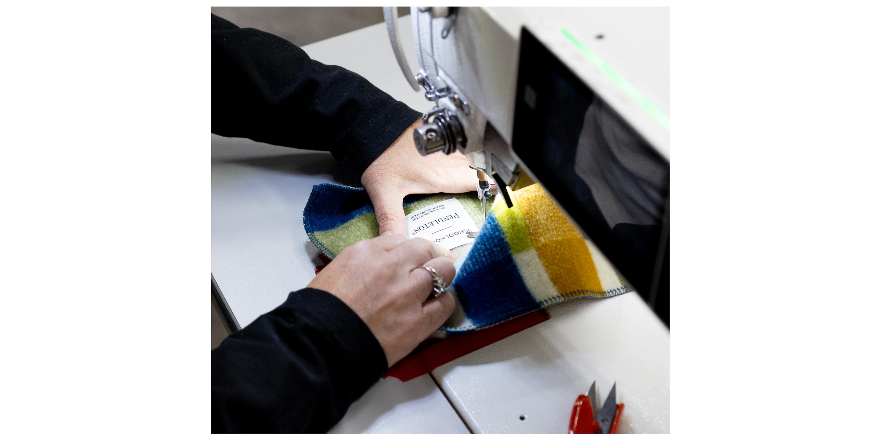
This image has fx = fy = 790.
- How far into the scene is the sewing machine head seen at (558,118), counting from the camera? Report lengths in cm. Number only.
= 81.0
